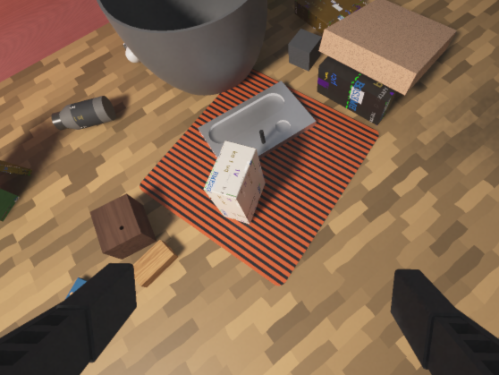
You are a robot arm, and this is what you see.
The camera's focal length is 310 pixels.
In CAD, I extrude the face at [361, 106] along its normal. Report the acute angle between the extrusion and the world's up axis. 90 deg
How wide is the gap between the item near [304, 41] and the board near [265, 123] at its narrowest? 0.052 m
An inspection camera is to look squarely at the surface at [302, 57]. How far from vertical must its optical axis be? 90 deg
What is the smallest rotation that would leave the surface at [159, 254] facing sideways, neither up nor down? 90 deg
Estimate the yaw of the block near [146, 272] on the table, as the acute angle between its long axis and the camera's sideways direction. 45 deg
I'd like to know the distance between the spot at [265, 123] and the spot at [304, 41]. 0.162 m
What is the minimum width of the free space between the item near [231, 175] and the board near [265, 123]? 0.008 m
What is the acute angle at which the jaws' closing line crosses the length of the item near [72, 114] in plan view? 17 deg
